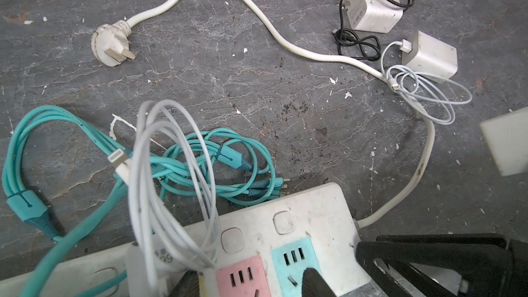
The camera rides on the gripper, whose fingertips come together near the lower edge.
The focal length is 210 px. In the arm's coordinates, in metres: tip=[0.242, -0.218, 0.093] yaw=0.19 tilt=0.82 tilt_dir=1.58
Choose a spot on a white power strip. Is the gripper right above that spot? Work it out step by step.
White power strip: pixel (311, 214)
Going straight down, the gripper lands at: (233, 271)
Error right in the picture ~ 0.062 m
Error up in the picture ~ 0.038 m
Picture right, in the arm's axes = (cos(yaw), sin(yaw)) = (cos(0.19), sin(0.19)) = (0.982, 0.189)
Picture up, in the arm's axes = (-sin(yaw), cos(yaw)) = (-0.189, 0.982)
Move = error right * picture right + error up * picture up = 0.062 * (0.982, 0.189) + 0.038 * (-0.189, 0.982) = (0.054, 0.049) m
Target = tip + move = (0.242, -0.218) + (0.054, 0.049) = (0.296, -0.169) m
Distance to move = sqrt(0.054**2 + 0.049**2) = 0.073 m
Lined up (within 0.02 m)? 0.073 >= 0.02, so no
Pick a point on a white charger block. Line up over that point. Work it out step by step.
White charger block: pixel (432, 56)
Going straight down, the gripper lands at: (233, 271)
Error right in the picture ~ 0.249 m
Error up in the picture ~ 0.227 m
Picture right, in the arm's axes = (cos(yaw), sin(yaw)) = (cos(0.19), sin(0.19)) = (0.982, 0.189)
Picture up, in the arm's axes = (-sin(yaw), cos(yaw)) = (-0.189, 0.982)
Move = error right * picture right + error up * picture up = 0.249 * (0.982, 0.189) + 0.227 * (-0.189, 0.982) = (0.202, 0.270) m
Target = tip + move = (0.242, -0.218) + (0.202, 0.270) = (0.444, 0.052) m
Distance to move = sqrt(0.202**2 + 0.270**2) = 0.337 m
Lined up already (within 0.02 m)? 0.337 >= 0.02, so no
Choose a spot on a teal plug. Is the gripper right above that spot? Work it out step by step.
Teal plug: pixel (24, 202)
Going straight down, the gripper lands at: (233, 271)
Error right in the picture ~ -0.153 m
Error up in the picture ~ 0.044 m
Picture right, in the arm's axes = (cos(yaw), sin(yaw)) = (cos(0.19), sin(0.19)) = (0.982, 0.189)
Picture up, in the arm's axes = (-sin(yaw), cos(yaw)) = (-0.189, 0.982)
Move = error right * picture right + error up * picture up = -0.153 * (0.982, 0.189) + 0.044 * (-0.189, 0.982) = (-0.159, 0.014) m
Target = tip + move = (0.242, -0.218) + (-0.159, 0.014) = (0.083, -0.204) m
Distance to move = sqrt((-0.159)**2 + 0.014**2) = 0.160 m
Lined up (within 0.02 m)? 0.160 >= 0.02, so no
